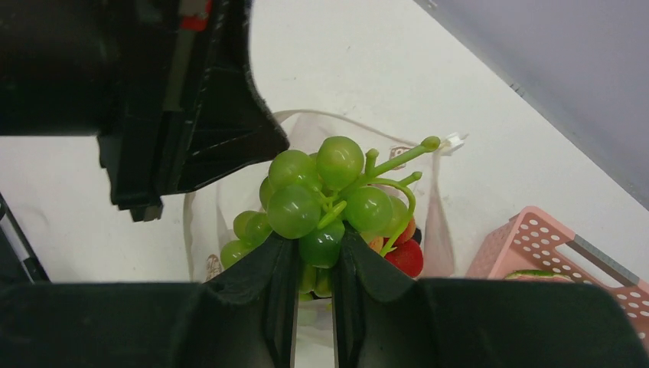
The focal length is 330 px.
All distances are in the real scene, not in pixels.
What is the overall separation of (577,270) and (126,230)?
1.777 feet

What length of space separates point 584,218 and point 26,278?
719 mm

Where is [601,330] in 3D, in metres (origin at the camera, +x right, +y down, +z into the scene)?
(0.026, 0.014, 0.031)

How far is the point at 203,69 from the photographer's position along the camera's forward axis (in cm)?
10.5

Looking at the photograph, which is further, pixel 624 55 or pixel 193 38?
pixel 624 55

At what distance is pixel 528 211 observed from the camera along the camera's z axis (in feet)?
1.245

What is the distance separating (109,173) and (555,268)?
1.612 feet

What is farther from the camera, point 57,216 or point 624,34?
point 624,34

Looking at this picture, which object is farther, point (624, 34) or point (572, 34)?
point (572, 34)

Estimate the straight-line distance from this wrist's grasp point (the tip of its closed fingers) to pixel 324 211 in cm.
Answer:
2.7

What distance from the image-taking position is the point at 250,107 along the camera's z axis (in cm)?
15.3

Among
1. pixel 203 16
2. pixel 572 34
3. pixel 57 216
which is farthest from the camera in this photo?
pixel 572 34

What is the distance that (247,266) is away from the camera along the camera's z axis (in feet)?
0.288

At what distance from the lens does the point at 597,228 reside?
1.580 ft

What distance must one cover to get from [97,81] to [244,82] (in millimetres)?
53

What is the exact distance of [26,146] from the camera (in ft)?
1.351

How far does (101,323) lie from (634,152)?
2.339 ft

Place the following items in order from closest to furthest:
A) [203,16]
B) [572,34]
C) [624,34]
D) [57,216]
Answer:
1. [203,16]
2. [57,216]
3. [624,34]
4. [572,34]

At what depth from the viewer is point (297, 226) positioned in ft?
0.368

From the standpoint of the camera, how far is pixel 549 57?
0.541 metres

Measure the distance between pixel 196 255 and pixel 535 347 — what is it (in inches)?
15.66

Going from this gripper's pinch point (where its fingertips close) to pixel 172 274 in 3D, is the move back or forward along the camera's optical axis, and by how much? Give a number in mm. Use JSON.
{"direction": "forward", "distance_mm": 226}

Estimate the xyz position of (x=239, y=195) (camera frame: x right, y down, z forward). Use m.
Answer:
(-0.105, 0.015, 0.420)

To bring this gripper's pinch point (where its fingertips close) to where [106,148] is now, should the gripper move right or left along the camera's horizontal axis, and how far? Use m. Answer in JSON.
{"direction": "left", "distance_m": 0.074}

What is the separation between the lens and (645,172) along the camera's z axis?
20.57 inches

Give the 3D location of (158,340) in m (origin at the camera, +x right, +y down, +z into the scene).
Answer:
(-0.015, 0.014, 0.030)

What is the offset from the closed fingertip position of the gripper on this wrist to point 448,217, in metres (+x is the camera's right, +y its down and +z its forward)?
(0.176, 0.028, 0.305)
